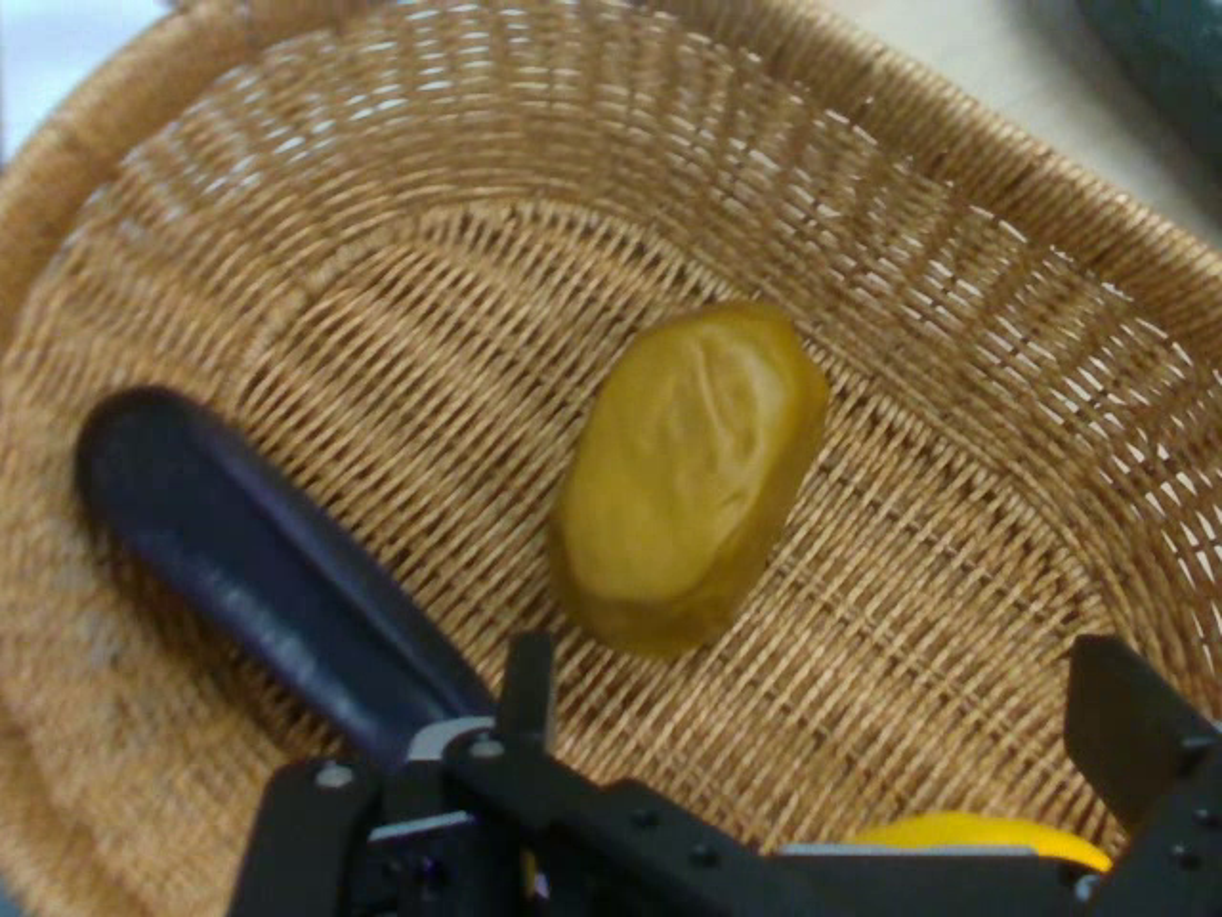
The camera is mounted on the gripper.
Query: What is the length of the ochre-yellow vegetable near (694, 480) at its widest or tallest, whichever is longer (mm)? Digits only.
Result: 91
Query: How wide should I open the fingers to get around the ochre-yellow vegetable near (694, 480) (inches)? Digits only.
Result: 2.1
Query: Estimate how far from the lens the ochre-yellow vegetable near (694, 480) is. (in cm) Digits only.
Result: 26.4
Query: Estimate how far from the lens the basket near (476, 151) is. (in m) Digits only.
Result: 0.343
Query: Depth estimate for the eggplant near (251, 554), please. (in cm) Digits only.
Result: 28.8
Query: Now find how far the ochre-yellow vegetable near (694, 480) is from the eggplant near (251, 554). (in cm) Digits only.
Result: 11.2
